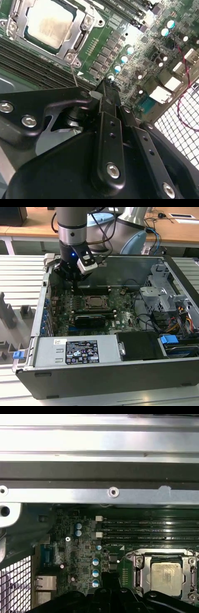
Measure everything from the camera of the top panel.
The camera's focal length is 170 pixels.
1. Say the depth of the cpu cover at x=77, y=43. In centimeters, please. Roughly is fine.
about 19 cm
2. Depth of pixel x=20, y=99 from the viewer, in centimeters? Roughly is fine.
about 8 cm
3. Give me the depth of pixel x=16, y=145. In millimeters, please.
about 66 mm
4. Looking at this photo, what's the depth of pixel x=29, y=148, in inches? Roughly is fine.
about 3 in
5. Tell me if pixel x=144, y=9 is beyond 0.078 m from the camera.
yes
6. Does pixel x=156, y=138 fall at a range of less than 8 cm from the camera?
no
